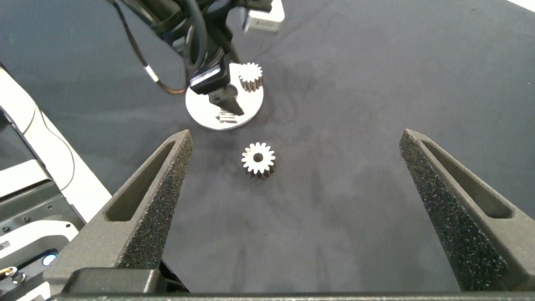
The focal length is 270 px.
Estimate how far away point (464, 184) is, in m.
0.092
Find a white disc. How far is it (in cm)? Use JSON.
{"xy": [205, 112], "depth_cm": 46.7}
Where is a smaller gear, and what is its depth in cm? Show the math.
Position in the image: (259, 155)
Endpoints: (256, 177), (260, 144)
Size in pixels = √((260 − 256)² + (177 − 144)²) = 33 px
True size ≈ 5.2 cm
Distance = focal length × true size / size in pixels = 270 × 5.2 / 33 = 42.5 cm
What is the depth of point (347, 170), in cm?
42.3
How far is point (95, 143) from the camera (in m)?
0.465
